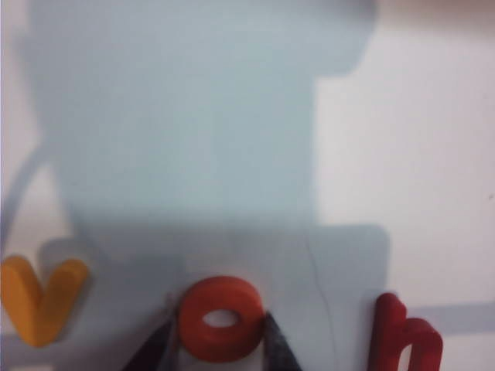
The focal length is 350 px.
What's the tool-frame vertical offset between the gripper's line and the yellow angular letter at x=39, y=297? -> 8 millimetres up
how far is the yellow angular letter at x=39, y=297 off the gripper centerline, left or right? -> 47 millimetres to the left
